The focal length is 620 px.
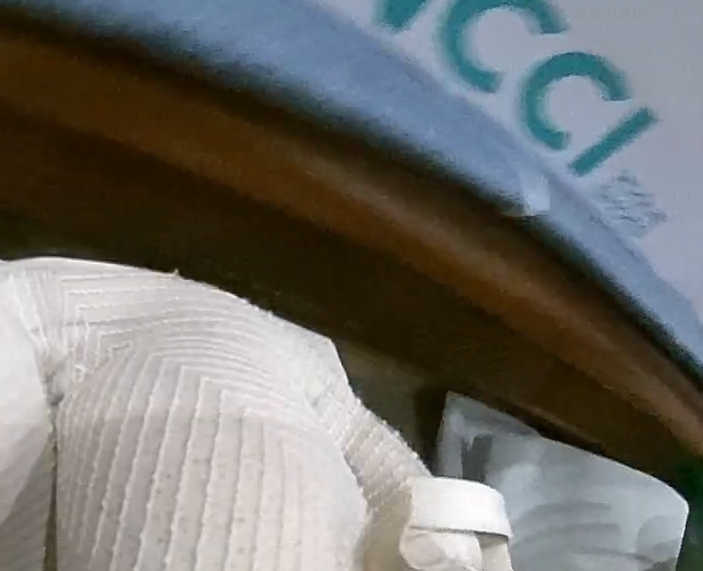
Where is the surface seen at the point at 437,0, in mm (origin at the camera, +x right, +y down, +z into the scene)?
(28, -81, 161)

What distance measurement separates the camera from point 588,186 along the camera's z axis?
0.708ft

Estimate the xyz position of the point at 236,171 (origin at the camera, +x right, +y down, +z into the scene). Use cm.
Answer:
(-2.5, -2.7, 14.1)

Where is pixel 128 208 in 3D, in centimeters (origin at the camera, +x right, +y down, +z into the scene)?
(-6.6, -2.6, 18.1)

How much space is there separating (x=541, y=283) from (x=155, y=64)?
0.118 metres

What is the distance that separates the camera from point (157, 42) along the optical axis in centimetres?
11.1

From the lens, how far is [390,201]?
0.151 metres

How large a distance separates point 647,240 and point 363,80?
0.160 meters

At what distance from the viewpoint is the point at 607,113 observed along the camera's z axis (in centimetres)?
19.3

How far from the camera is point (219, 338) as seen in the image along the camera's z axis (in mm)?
120

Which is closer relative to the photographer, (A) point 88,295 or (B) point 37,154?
(A) point 88,295

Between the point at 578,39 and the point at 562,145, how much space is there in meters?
0.041

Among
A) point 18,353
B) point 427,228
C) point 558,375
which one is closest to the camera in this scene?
point 18,353

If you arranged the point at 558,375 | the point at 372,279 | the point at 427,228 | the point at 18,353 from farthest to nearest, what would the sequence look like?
the point at 558,375 > the point at 372,279 > the point at 427,228 > the point at 18,353

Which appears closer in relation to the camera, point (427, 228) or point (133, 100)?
point (133, 100)

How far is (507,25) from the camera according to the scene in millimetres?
168

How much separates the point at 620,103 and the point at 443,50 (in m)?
0.063

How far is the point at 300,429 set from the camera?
11.0 cm

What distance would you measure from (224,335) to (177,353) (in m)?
0.013

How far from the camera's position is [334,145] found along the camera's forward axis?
0.140 metres

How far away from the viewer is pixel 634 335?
201 mm

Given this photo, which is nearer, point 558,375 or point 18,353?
point 18,353

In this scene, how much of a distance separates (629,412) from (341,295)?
0.577 ft
